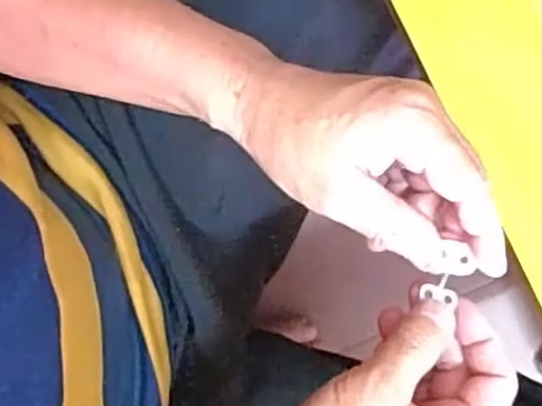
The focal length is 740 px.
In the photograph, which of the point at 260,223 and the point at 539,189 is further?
the point at 260,223

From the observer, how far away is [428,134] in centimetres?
31.9

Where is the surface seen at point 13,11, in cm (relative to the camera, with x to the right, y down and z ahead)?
(-12.0, -9.0, 37.0)

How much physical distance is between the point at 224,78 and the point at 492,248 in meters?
0.147

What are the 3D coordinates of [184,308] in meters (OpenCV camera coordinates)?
(-0.054, 0.069, 0.485)

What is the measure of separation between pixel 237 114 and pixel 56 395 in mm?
153

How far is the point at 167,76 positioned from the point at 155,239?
16.3 cm

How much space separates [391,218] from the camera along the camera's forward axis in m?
0.336

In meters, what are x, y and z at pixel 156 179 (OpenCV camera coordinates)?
(-0.074, -0.015, 0.501)

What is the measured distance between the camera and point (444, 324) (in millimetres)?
342

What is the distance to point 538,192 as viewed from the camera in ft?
1.334

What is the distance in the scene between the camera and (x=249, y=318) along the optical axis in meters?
0.502

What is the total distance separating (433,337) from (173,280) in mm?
208

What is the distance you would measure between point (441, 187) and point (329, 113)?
6.0cm

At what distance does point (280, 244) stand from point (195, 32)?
0.712 feet

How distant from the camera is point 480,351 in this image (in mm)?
339

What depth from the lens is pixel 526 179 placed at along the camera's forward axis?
0.410m

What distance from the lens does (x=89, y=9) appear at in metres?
0.358

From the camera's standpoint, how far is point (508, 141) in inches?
16.34
